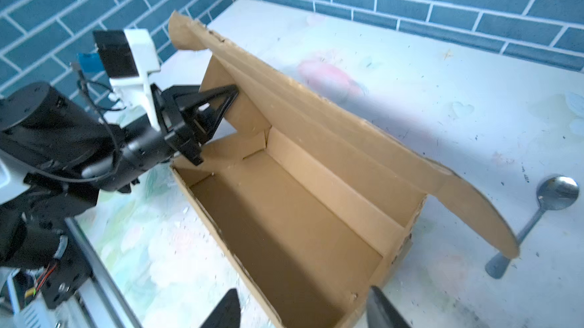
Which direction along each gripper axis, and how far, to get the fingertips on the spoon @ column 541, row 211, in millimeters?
321 right, 89 down and 177 forward
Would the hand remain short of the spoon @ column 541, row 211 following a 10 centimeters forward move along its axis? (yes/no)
yes
